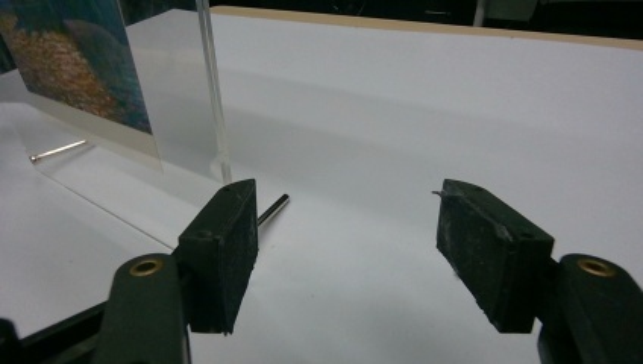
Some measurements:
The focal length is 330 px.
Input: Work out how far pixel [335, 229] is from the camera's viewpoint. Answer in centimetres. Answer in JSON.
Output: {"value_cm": 21.4}
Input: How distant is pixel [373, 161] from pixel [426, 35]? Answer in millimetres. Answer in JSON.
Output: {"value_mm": 250}
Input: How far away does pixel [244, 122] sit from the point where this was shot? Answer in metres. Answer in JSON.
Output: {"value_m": 0.320}
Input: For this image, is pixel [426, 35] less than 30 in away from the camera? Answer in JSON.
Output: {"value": true}
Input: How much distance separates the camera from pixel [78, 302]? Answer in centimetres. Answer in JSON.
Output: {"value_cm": 19.2}
